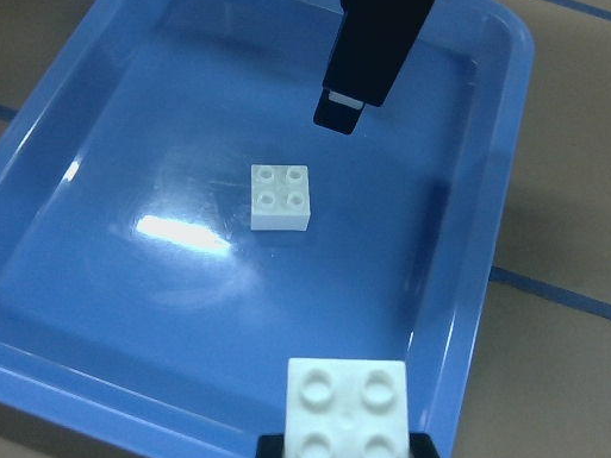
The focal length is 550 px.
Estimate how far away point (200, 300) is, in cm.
29.7
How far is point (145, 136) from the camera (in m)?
0.334
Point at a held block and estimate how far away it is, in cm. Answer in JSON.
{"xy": [348, 435], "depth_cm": 14.1}
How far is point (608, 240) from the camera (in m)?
0.337
